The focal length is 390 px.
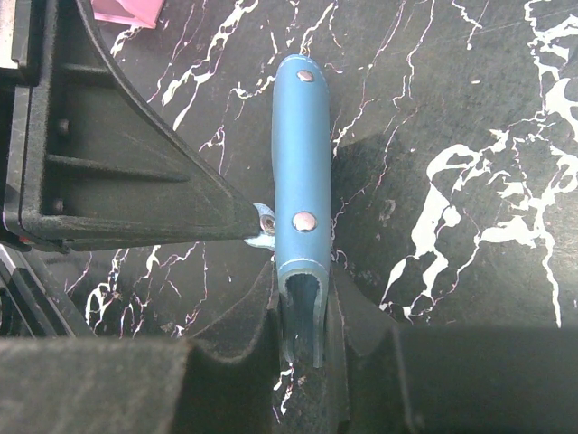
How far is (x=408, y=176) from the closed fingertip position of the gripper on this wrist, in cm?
6.6

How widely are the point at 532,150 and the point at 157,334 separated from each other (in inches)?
9.17

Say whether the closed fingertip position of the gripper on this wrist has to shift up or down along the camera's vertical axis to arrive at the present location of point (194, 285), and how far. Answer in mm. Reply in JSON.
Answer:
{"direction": "down", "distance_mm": 21}

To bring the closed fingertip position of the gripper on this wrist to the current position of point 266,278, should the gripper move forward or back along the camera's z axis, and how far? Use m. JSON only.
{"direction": "back", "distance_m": 0.025}

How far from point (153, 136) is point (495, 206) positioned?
138 millimetres

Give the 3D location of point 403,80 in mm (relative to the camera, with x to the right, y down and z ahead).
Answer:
(55, -65, 185)

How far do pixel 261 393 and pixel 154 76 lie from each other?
0.30 m

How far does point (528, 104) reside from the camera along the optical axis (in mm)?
150

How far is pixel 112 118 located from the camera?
0.502 ft

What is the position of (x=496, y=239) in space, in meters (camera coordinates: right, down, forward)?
(0.081, 0.009, 0.148)

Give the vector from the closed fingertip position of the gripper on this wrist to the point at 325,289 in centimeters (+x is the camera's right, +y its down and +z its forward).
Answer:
(0.4, 0.1, -3.4)

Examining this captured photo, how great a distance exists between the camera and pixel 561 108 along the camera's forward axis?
0.14 meters

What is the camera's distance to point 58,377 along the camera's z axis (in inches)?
1.28

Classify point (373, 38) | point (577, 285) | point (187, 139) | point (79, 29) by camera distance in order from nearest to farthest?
point (577, 285), point (79, 29), point (373, 38), point (187, 139)

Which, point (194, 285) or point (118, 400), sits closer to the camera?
point (118, 400)

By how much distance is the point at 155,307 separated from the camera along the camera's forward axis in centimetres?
26.1

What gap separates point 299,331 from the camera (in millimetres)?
126

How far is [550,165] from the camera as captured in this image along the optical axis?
5.58 inches

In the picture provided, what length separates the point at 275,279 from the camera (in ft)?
0.40

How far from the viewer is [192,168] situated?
16.1 cm

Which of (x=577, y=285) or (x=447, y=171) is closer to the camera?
(x=577, y=285)

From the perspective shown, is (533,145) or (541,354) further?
(533,145)

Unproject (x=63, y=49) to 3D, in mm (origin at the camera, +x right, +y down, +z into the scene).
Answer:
(-81, -60, 146)

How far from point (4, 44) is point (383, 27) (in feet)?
0.52

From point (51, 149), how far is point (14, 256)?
33.6 centimetres

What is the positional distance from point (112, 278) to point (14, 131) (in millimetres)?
186

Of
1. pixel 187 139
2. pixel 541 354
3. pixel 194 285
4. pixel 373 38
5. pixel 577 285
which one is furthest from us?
pixel 187 139
